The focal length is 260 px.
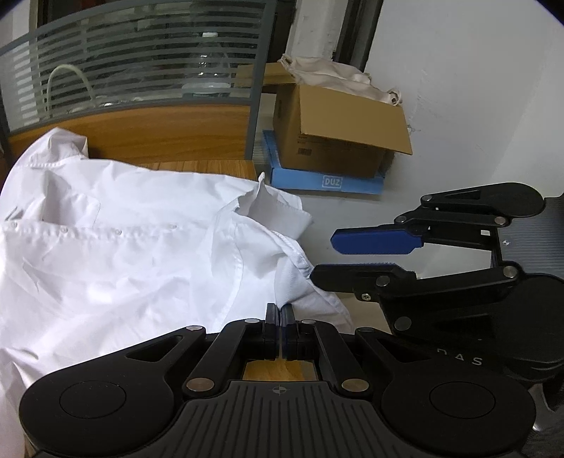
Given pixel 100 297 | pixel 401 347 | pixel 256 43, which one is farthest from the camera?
pixel 256 43

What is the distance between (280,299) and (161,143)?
40.7 cm

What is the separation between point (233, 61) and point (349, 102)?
0.731 feet

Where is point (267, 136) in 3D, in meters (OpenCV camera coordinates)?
(-0.027, -0.248, 0.602)

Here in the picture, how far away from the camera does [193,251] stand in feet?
1.04

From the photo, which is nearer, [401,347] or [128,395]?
[128,395]

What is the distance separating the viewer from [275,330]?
0.343 feet

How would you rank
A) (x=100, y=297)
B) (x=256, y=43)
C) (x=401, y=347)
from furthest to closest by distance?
(x=256, y=43) → (x=100, y=297) → (x=401, y=347)

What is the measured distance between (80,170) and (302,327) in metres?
0.43

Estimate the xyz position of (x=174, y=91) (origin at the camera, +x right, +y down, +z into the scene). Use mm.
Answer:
(-170, -241, 358)

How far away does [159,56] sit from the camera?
307 millimetres

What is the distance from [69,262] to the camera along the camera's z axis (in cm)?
25.6

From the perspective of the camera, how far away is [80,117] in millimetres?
333

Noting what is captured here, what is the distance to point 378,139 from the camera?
0.43 metres

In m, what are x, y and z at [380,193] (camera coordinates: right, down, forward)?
(0.250, -0.111, 0.606)

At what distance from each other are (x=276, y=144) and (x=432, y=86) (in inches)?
15.60

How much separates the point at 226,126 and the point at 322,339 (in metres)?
0.42

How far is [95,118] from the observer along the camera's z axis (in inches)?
13.54

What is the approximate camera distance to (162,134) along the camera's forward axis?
1.330ft

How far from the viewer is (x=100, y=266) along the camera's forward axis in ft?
0.89

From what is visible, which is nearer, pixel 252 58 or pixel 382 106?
pixel 252 58

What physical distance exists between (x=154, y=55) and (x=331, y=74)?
398 millimetres

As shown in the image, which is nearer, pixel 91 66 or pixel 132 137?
pixel 91 66
